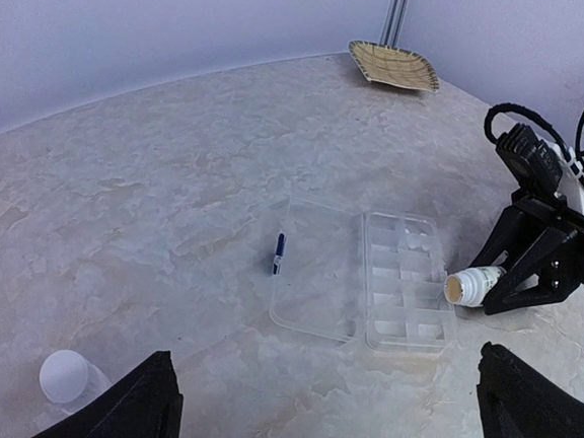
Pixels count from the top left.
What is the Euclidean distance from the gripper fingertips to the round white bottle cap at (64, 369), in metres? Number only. 0.152
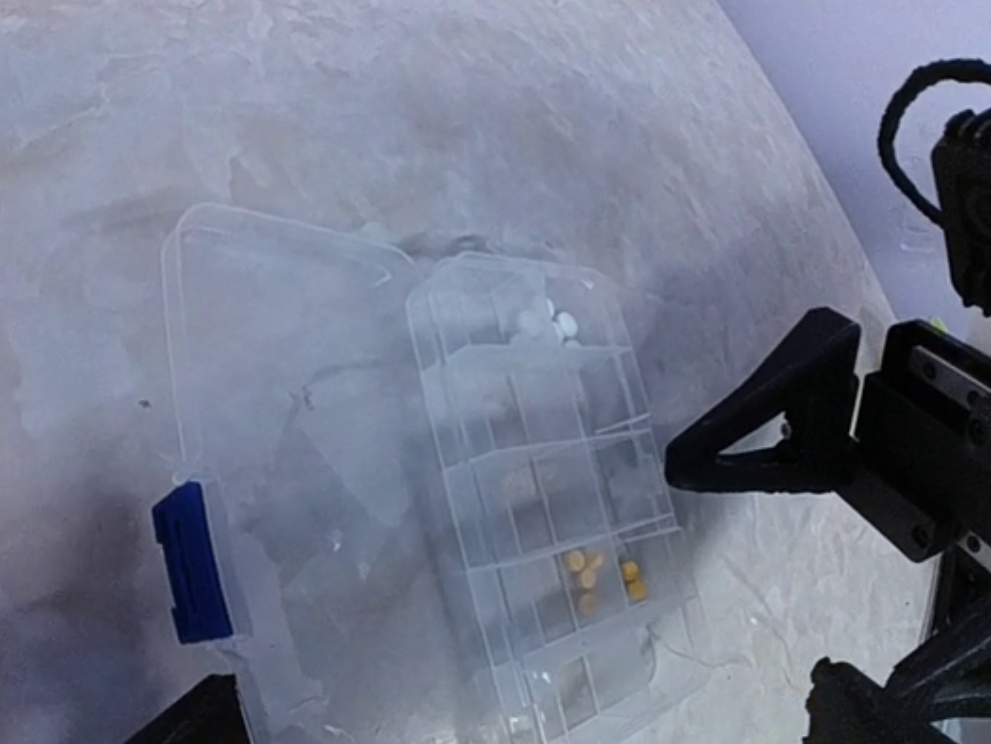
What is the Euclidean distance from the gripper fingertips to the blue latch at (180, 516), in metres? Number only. 0.066
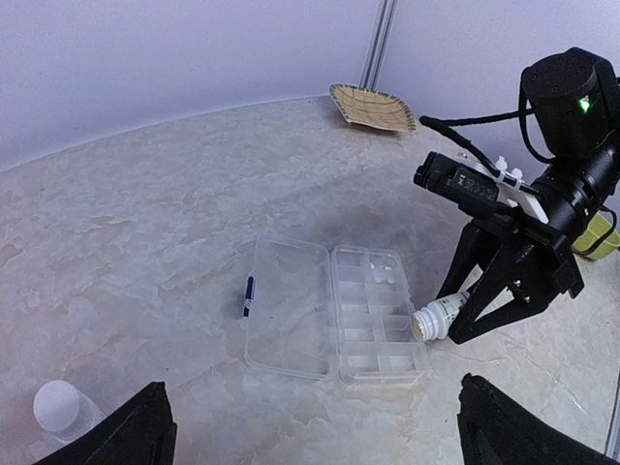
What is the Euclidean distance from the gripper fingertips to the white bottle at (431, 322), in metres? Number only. 0.161
